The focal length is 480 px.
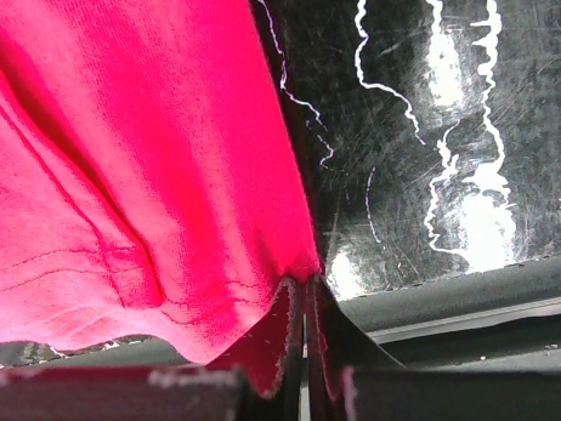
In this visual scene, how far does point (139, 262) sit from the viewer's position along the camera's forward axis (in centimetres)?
13.6

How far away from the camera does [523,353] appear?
160mm

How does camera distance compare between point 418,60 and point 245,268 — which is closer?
point 418,60

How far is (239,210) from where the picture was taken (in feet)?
0.41

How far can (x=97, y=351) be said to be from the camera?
0.632ft

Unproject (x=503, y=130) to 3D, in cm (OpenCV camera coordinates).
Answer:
(5.3, -1.9, 11.0)

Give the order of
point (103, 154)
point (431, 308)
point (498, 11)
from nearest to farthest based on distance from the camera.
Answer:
point (498, 11)
point (103, 154)
point (431, 308)

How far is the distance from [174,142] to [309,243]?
0.148 ft

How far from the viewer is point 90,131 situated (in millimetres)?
115

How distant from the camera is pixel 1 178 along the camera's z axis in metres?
0.13

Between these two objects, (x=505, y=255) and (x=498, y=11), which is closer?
(x=498, y=11)

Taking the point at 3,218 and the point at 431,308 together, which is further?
the point at 431,308

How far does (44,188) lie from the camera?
0.13 meters

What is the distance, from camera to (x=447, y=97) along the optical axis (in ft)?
0.35

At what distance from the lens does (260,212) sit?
12.5 centimetres

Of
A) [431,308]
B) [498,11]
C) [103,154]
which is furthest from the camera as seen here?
[431,308]

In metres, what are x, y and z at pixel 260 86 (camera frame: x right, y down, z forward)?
(-0.004, -0.027, 0.106)

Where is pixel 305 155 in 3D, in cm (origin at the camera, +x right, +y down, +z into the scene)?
(0.6, -1.4, 12.1)

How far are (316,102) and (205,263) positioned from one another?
0.181 feet

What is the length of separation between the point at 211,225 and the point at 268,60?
4.6cm

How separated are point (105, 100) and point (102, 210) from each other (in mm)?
31

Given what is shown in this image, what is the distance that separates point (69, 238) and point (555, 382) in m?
0.13
